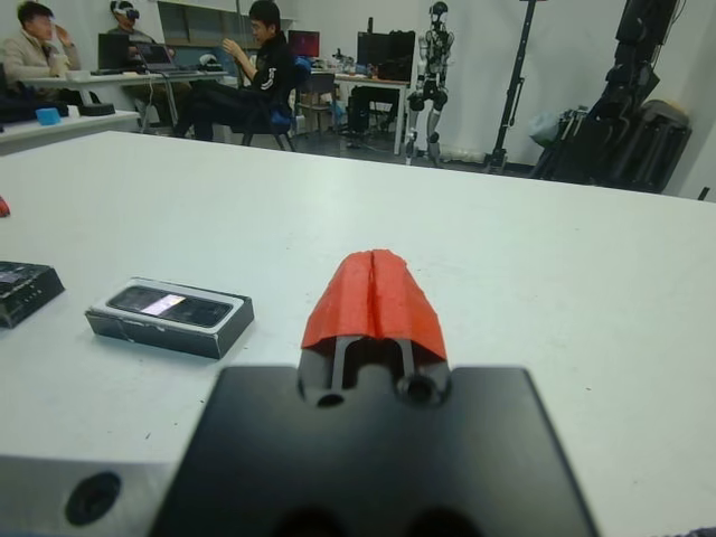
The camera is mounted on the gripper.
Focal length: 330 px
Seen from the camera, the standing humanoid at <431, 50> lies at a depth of 263 cm.
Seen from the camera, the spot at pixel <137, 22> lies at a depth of 320 cm.
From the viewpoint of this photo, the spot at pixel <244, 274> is 32 cm away.
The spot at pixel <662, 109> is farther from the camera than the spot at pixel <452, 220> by 180 cm.
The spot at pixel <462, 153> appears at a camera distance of 330 cm.
